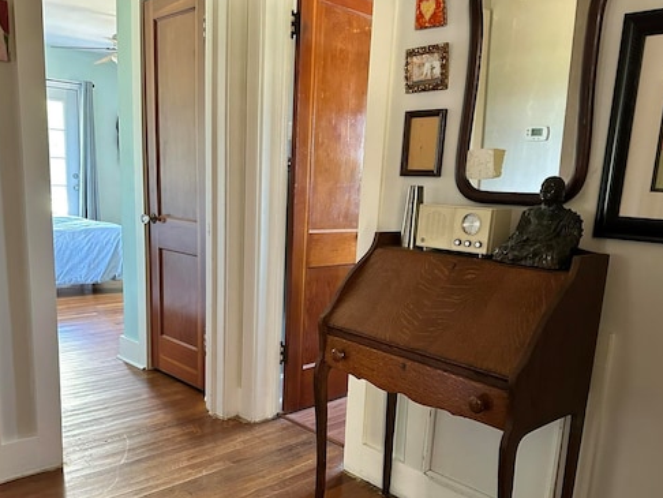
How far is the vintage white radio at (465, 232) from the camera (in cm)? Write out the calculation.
Opposite edges: (417, 227), (510, 232)
Real size: about 29.2 cm
Size in pixels = sqrt((510 - 417)^2 + (232 - 227)^2) = 93 px
Focal length: about 610 px
Depth = focal length * real size / size in pixels = 610 * 29.2 / 93 = 191.5 cm
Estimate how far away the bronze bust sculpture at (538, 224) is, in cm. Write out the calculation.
Opposite edges: (561, 177), (502, 262)
Real size: about 29.1 cm
Size in pixels = sqrt((561 - 502)^2 + (262 - 177)^2) = 103 px
Depth = focal length * real size / size in pixels = 610 * 29.1 / 103 = 172.3 cm
